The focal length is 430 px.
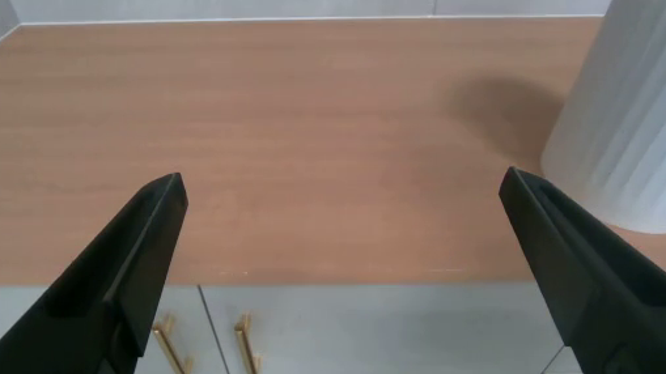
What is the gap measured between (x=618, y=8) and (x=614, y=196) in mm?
164

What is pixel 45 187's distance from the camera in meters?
0.44

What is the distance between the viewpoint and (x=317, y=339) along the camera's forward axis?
1.483ft

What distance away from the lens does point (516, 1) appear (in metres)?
0.81

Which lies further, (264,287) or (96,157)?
(96,157)

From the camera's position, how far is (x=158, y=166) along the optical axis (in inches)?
18.53

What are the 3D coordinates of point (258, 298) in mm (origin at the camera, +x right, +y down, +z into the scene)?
(-70, 103, 380)

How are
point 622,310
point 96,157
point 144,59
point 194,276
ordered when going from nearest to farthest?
point 622,310, point 194,276, point 96,157, point 144,59

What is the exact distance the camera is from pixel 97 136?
51.3 centimetres

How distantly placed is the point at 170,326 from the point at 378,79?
1.445 ft

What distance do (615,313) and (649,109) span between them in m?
0.35

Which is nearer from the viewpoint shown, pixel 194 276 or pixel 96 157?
pixel 194 276

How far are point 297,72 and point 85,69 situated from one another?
332 mm

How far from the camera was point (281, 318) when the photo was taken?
41.3cm

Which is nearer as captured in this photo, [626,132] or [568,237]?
[568,237]

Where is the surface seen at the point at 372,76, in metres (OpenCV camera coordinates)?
(0.057, -0.165, 0.642)

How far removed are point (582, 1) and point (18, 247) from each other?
97.4cm

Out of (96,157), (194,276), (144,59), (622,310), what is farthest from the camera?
(144,59)

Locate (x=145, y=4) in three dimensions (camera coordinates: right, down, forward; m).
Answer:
(-0.347, -0.337, 0.767)

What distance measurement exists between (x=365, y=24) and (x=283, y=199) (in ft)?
1.61

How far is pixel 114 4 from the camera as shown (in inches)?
30.08

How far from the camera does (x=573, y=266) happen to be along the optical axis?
95 mm

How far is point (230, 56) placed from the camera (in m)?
0.68
